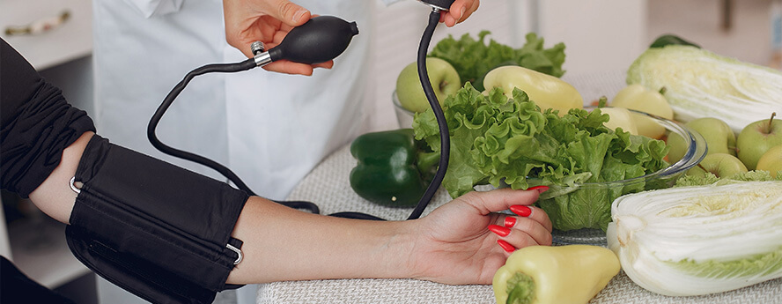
Query: Looking at the green bell pepper seen at <392, 167>, how wide is it?
Result: about 3.1 in
Query: If I'm looking through this camera, how far away is the clear glass bowl seen at <608, 187>?
Result: about 37.1 in
Query: What's the span of the clear glass bowl seen at <608, 187> along its longest direction?
Result: about 10.6 in
Query: Which is further into the scene, the lettuce seen at <540, 153> or the green bell pepper seen at <392, 167>?
Result: the green bell pepper
